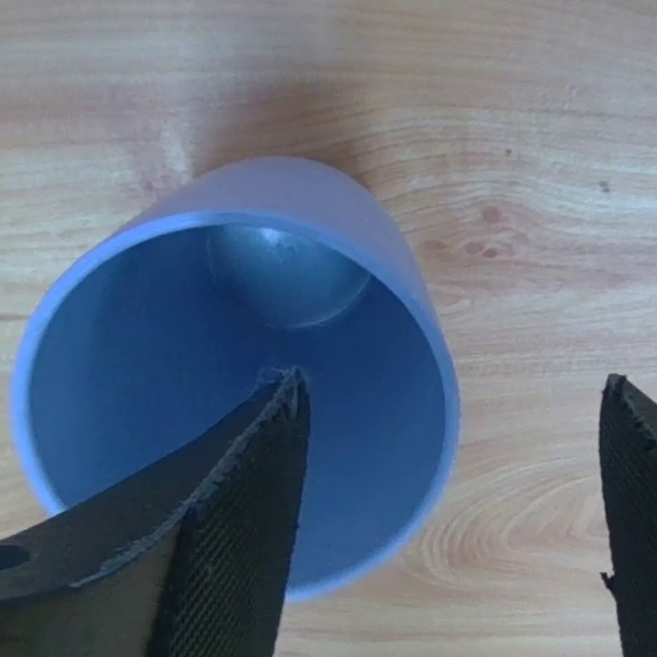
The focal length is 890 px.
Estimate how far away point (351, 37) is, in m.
0.24
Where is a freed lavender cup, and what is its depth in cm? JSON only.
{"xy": [253, 279], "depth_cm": 25.8}
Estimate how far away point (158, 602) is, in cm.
7.4
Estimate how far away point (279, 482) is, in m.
0.12
